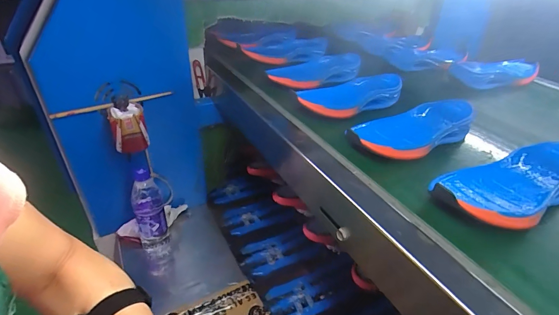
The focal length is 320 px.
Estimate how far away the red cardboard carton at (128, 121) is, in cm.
65.6
